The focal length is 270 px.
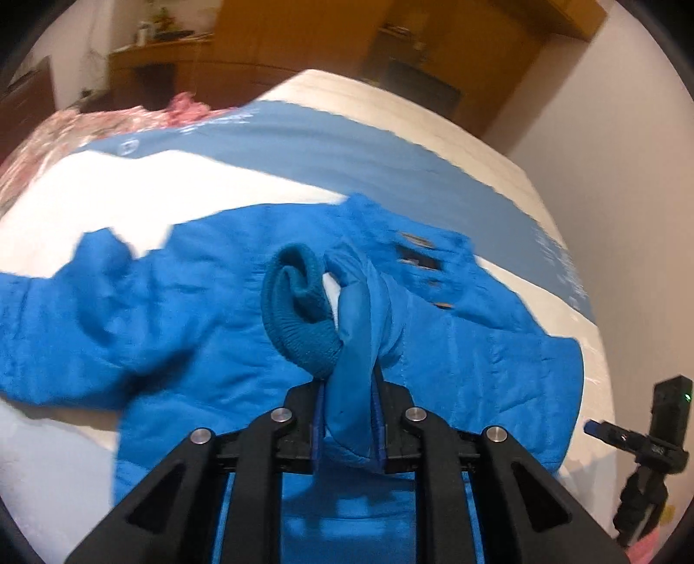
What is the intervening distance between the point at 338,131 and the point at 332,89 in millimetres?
320

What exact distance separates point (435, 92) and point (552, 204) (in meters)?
0.888

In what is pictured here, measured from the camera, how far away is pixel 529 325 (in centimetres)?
31.1

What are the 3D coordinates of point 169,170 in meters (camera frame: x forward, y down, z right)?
(0.266, -0.163, -0.237)

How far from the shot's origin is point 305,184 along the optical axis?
1.077ft

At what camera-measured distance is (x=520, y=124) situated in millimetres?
1380

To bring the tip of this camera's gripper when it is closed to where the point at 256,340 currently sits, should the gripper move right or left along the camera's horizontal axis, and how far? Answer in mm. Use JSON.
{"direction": "left", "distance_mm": 69}

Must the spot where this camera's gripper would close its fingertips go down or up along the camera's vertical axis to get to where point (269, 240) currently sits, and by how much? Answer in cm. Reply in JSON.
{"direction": "up", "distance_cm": 8.4}

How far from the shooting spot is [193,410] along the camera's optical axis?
5.68 inches

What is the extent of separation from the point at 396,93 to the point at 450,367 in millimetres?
1428

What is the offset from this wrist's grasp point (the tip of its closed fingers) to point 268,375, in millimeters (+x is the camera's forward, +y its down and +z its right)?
(51, 25, -58)

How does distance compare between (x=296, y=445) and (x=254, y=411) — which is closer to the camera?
(x=296, y=445)

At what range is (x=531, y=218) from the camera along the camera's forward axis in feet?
2.002

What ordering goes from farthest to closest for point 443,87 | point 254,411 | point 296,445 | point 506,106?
point 506,106 → point 443,87 → point 254,411 → point 296,445

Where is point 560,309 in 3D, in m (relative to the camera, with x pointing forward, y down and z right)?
(0.434, 0.034, 0.453)

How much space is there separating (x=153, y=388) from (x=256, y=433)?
129 millimetres

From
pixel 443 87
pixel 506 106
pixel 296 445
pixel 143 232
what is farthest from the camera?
pixel 506 106

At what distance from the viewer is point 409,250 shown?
0.972 feet

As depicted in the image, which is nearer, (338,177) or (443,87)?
(338,177)

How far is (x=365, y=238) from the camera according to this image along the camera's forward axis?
10.55 inches

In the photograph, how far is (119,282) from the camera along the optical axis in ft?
0.491

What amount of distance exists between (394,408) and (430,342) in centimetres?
13.0

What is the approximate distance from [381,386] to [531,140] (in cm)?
203.6

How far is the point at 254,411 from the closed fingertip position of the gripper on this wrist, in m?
0.087

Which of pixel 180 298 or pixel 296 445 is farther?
pixel 180 298

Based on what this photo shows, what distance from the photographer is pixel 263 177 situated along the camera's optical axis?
0.310m

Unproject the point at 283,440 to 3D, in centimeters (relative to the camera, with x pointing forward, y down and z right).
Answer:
(6.9, 4.3, -1.9)
